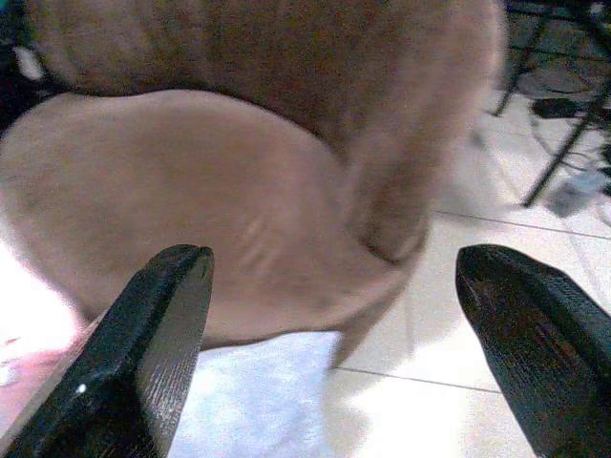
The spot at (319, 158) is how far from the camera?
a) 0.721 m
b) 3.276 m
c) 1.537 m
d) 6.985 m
a
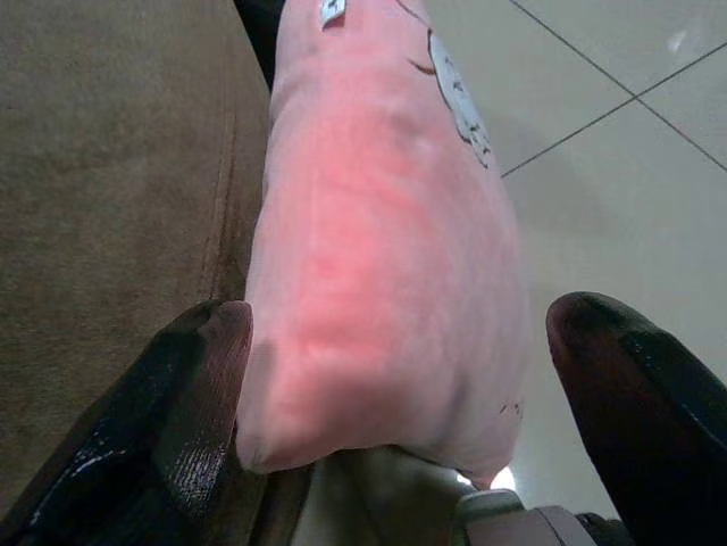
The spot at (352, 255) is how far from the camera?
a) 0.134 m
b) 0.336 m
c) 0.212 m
a
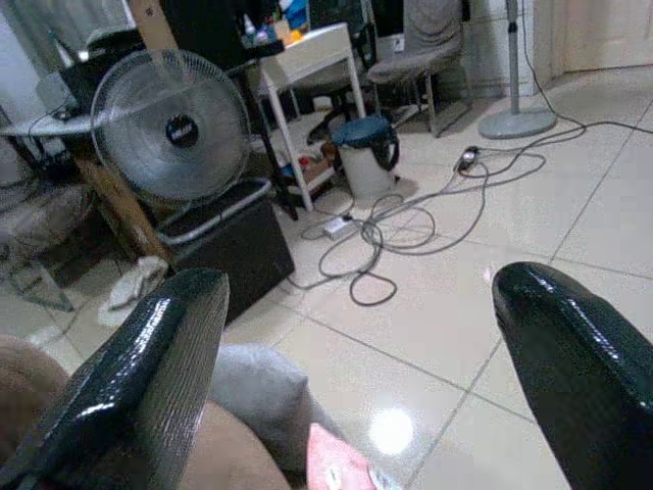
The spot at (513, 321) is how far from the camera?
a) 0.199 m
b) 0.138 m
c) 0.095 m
c
